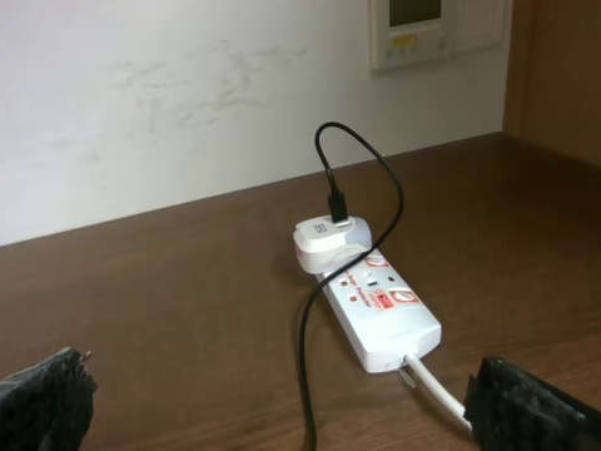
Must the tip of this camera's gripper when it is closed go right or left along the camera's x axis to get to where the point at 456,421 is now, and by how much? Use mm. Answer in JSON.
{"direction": "right", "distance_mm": 105}

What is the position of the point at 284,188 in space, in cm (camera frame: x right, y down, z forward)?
(-2.4, -5.6, 61.4)

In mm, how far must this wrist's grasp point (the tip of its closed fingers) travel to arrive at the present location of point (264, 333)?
266

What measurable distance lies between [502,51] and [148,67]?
532 mm

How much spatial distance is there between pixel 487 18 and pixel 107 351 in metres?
0.67

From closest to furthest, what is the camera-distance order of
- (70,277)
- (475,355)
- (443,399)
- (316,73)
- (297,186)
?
1. (443,399)
2. (475,355)
3. (70,277)
4. (316,73)
5. (297,186)

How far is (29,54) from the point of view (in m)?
0.47

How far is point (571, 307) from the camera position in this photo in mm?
341

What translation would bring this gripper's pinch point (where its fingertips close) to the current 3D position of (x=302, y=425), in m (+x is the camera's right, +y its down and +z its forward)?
(0.005, 0.100, 0.179)

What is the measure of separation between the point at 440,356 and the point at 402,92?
440 mm

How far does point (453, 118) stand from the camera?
674mm

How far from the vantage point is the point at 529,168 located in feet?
1.89

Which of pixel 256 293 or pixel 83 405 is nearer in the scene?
pixel 83 405

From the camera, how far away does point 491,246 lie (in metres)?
0.43

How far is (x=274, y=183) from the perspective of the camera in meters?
0.63

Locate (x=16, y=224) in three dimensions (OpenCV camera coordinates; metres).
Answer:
(-0.404, -0.001, 0.558)

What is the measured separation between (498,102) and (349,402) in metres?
0.59

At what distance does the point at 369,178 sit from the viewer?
610 millimetres

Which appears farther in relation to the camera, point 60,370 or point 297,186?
point 297,186

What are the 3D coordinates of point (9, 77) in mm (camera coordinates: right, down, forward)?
(-356, -182, 476)

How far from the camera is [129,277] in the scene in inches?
17.90

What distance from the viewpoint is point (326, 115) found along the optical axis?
61.0cm

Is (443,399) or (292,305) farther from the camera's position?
(292,305)

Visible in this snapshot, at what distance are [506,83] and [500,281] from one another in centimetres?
43.4

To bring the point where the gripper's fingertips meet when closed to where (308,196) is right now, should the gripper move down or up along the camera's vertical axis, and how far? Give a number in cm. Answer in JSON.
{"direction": "up", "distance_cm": 7.7}

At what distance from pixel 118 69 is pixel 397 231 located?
1.319 feet

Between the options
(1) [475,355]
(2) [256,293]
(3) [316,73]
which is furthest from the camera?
(3) [316,73]
